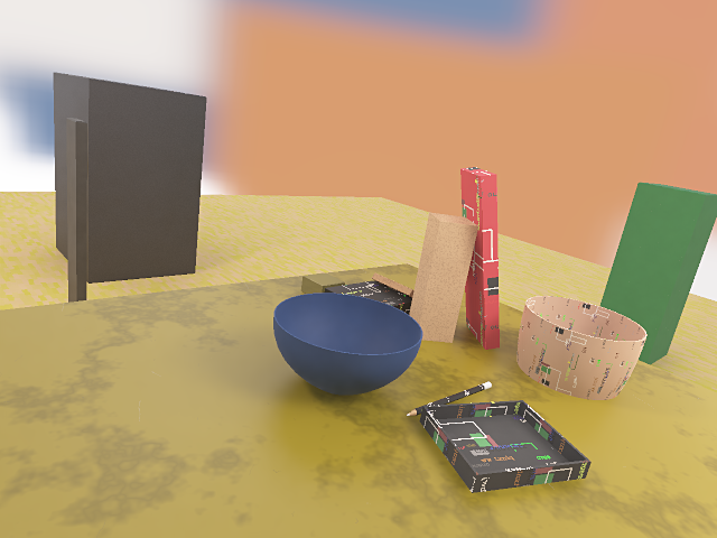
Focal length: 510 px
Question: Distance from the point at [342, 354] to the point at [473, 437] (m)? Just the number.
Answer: 0.158

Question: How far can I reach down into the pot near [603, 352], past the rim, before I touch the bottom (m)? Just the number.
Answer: 0.082

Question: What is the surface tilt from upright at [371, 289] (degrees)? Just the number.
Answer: 90

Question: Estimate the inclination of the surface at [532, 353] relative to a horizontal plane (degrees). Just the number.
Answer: 83

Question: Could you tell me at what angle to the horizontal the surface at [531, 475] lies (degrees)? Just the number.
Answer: 90

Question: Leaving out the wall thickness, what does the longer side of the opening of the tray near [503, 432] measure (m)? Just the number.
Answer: 0.119

